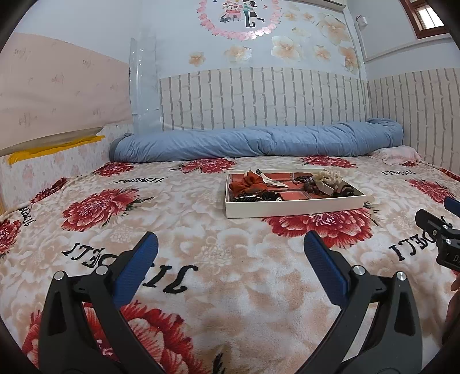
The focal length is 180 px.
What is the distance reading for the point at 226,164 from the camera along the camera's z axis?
81.0cm

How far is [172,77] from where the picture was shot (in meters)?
1.20

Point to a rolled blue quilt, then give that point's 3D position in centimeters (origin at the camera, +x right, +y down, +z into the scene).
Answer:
[258,141], at (15.3, -21.6, 91.4)

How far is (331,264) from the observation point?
7.2 centimetres

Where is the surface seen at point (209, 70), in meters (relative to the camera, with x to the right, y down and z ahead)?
(-0.158, -0.873, 1.177)

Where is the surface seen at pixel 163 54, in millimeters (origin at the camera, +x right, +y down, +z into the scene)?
(-557, -1073, 1129)

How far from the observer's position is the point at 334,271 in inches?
2.63

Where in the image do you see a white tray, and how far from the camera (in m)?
(290,207), 0.338 m

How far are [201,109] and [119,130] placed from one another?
0.65m

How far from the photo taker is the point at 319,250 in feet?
0.28

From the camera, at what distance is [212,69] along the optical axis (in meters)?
1.17

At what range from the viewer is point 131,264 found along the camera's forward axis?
73 mm

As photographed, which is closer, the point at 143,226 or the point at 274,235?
the point at 274,235

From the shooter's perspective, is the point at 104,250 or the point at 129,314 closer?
the point at 129,314

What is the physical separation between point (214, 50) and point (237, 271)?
4.852 ft

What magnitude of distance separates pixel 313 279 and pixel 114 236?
0.34 m

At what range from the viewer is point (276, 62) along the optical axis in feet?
3.69

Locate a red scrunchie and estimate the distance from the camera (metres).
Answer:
[249,184], 0.457 metres

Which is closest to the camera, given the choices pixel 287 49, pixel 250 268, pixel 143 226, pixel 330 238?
pixel 250 268

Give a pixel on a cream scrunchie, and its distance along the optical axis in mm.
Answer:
(326, 175), 406 mm

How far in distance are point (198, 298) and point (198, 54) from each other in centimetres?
151.4
